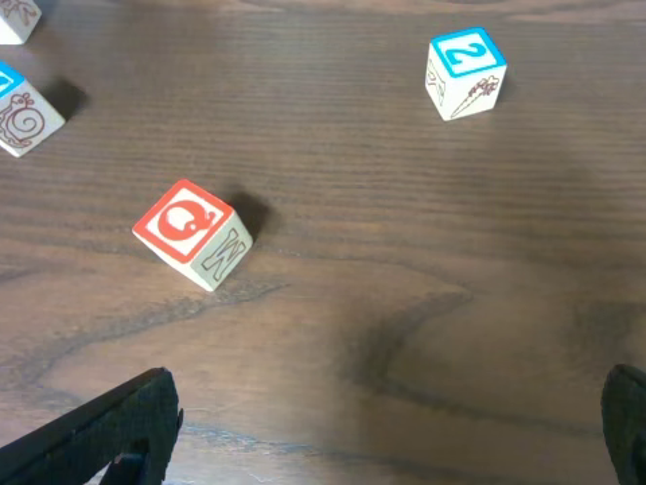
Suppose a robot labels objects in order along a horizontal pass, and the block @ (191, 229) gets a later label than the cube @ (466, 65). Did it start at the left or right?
right
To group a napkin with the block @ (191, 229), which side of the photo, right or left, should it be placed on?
left
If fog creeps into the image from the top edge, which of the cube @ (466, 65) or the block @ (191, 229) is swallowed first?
the cube
